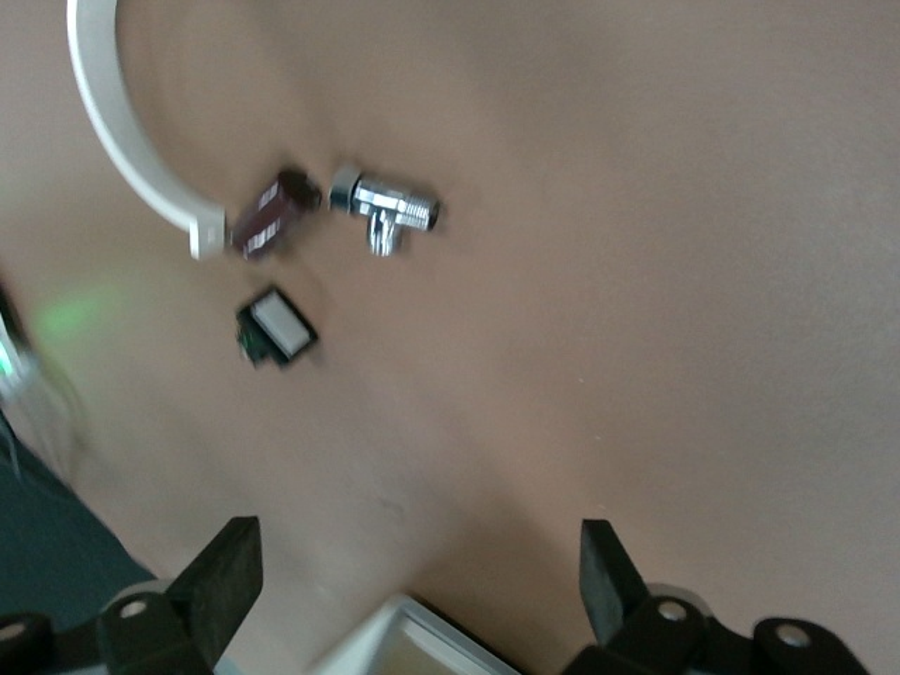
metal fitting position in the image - <383, 211>
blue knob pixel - Not visible.
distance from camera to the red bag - Not in this picture.
